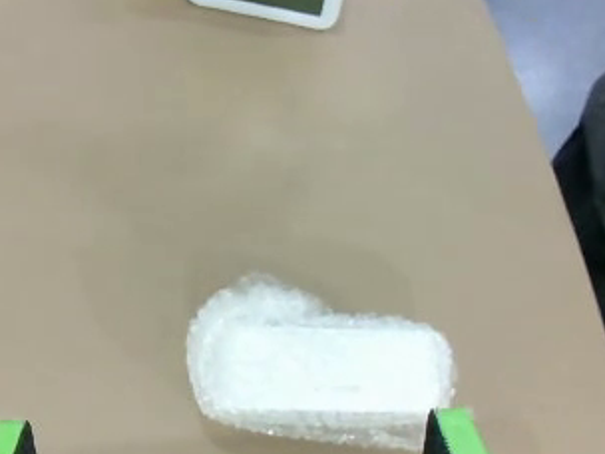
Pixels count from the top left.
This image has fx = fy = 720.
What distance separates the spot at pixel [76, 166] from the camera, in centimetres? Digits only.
52.9
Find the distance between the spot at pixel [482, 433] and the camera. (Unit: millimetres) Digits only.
474
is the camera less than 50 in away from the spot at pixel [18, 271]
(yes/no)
Yes.
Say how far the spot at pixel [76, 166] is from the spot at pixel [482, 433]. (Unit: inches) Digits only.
13.9
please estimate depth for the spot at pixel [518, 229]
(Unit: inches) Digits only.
21.9
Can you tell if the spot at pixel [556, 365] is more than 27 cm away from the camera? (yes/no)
Yes.
